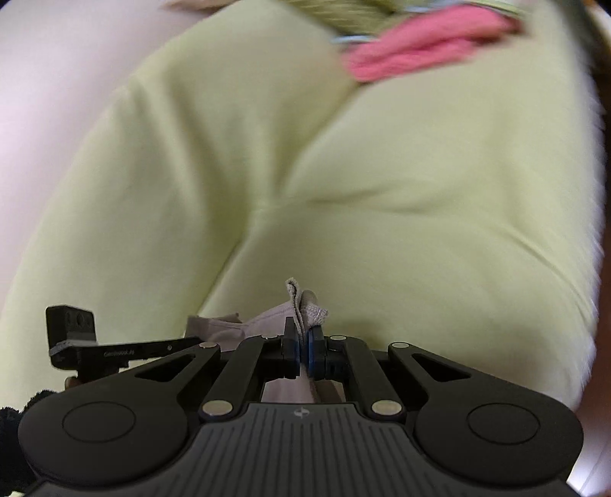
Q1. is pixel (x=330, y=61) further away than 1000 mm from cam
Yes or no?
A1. No

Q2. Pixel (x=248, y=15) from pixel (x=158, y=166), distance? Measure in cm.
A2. About 45.2 cm

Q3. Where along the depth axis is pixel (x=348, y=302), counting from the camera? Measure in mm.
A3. About 319 mm

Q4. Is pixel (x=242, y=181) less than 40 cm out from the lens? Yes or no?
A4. No

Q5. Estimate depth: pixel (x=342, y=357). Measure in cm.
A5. About 9.0 cm

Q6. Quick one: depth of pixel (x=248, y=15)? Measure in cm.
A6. About 51.6 cm

